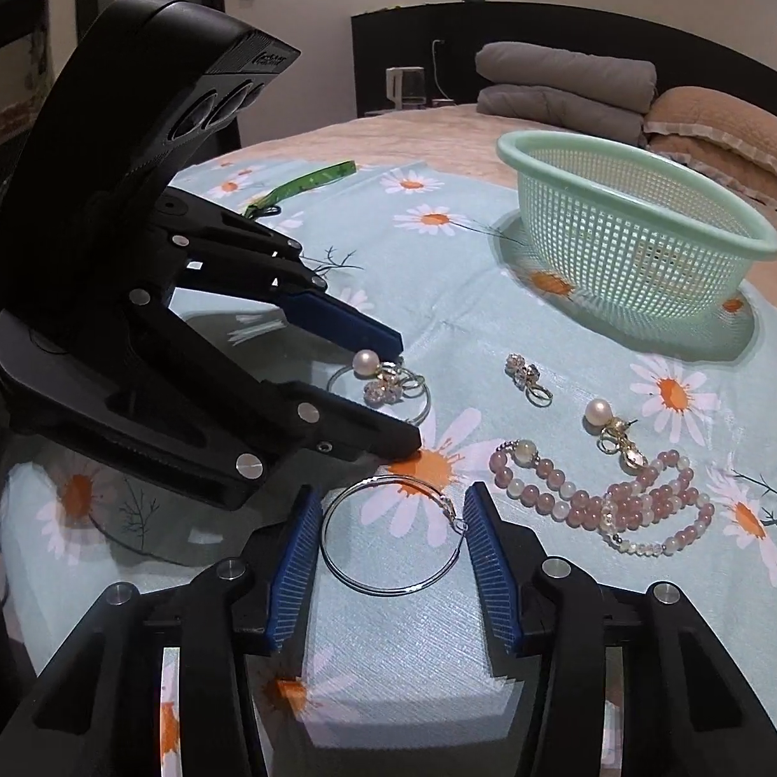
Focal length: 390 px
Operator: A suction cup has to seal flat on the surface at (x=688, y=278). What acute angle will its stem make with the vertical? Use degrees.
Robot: 67°.
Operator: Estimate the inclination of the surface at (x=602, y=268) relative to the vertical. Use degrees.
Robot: 23°.
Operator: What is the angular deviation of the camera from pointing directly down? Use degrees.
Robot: 45°.
